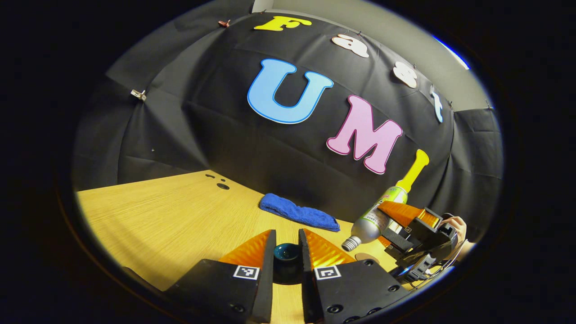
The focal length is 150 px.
> I'm trying to tell which is farther from the camera, pixel x=238, y=230 or the lid at pixel x=287, y=253.
pixel x=238, y=230
> Looking at this photo, what's the depth of pixel x=318, y=123?
approximately 0.629 m
> Depth estimate for pixel x=259, y=121, please.
approximately 0.613 m
> What depth does the camera see pixel x=236, y=237 at?
approximately 0.272 m
> Between pixel x=390, y=156 and the lid at pixel x=287, y=253, what's the distance?
approximately 0.801 m
> Pixel x=390, y=156 is how far from the camera?
approximately 0.668 m
